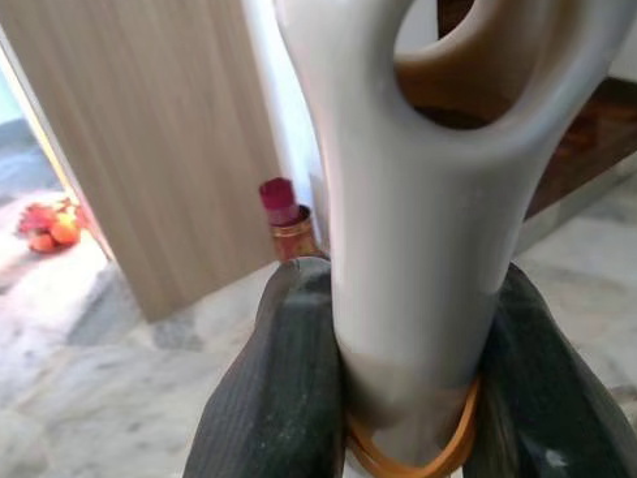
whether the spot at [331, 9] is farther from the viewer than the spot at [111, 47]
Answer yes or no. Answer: No
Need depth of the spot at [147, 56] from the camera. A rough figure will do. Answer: Around 42 inches
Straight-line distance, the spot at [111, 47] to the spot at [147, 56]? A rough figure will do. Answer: Around 3 inches
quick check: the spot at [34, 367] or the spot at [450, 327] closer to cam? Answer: The spot at [450, 327]
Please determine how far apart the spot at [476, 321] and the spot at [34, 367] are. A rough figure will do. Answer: Around 57 inches
